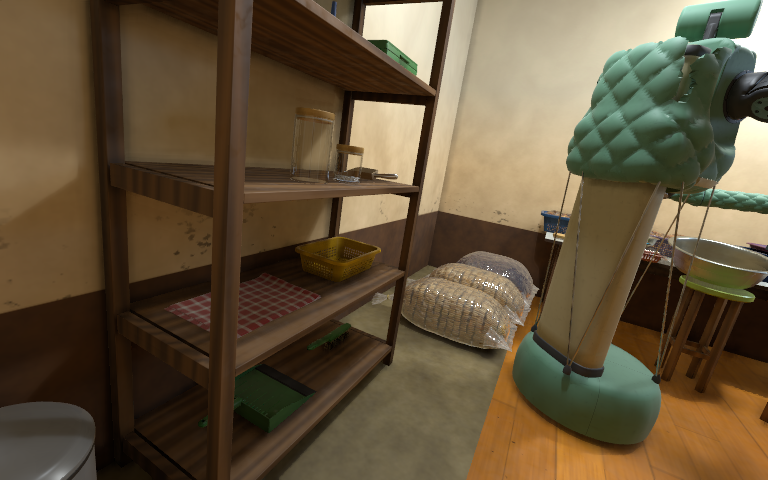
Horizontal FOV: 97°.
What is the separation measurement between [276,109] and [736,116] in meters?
1.461

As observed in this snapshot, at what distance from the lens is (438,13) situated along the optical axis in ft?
6.605

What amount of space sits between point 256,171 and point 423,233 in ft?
6.285

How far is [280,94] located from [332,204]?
1.713 ft

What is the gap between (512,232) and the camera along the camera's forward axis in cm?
269.2

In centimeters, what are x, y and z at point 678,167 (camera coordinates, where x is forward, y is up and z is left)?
(101.6, 21.7, -88.1)

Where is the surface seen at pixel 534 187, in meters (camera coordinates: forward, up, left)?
(2.571, 0.397, -1.139)

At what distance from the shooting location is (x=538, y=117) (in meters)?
2.489

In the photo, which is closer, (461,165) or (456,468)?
(456,468)

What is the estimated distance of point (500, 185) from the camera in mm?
2680

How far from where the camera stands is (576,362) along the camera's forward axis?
49.95 inches

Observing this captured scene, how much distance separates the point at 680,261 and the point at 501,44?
6.129ft

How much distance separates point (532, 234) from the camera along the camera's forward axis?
2.627 m

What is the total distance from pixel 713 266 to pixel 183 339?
2.165 metres

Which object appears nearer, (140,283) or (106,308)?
(106,308)

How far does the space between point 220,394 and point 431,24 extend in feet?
6.931

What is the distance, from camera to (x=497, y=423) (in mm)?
1262

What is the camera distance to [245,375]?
115.9 cm

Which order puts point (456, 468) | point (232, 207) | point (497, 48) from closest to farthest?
point (232, 207), point (456, 468), point (497, 48)

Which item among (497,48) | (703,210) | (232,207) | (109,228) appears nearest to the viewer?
(232,207)

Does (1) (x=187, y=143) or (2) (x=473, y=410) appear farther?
(2) (x=473, y=410)

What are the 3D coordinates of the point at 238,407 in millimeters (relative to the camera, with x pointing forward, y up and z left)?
(995, -491, 426)

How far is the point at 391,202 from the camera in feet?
6.781
